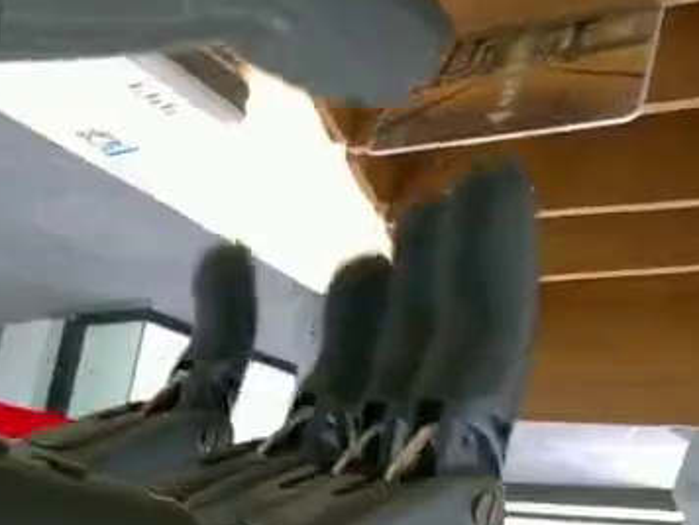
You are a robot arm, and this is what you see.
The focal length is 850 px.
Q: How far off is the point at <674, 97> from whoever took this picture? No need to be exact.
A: 17 centimeters.
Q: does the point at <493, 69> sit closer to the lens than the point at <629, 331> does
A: Yes.
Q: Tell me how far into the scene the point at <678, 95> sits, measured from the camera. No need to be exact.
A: 17 centimeters.
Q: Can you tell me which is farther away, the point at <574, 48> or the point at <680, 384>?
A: The point at <680, 384>.
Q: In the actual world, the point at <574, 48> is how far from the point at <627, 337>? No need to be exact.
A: 13 centimeters.
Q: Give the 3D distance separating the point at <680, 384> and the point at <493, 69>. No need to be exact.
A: 13 centimeters.
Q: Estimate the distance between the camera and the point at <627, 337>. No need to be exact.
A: 26 centimeters.
